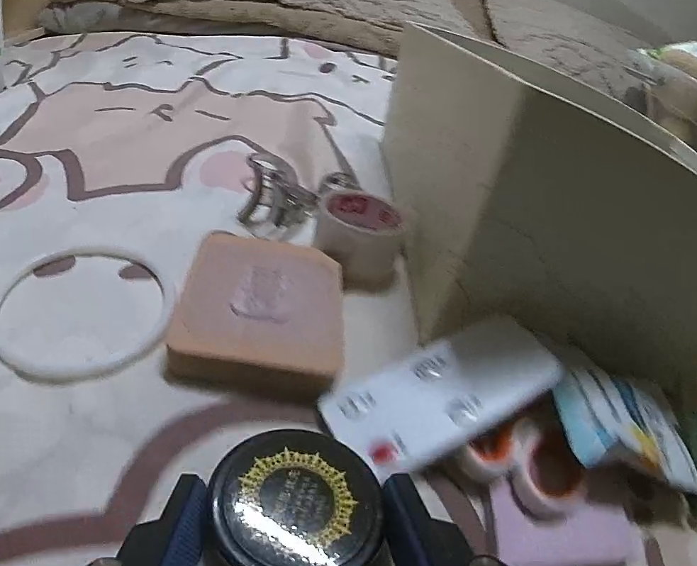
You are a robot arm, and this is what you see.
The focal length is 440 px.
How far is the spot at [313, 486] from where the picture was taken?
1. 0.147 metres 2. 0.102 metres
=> 2
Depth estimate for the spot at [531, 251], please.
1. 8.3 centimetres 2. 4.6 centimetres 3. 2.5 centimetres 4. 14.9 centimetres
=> 4
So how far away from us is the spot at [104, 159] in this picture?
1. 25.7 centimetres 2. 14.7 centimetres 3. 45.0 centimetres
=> 1
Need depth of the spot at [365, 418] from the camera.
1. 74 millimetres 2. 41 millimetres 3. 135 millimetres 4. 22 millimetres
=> 3
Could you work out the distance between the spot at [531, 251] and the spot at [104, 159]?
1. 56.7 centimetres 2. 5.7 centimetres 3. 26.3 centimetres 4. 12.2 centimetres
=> 3
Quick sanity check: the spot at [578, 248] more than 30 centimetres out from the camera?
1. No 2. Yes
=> 1
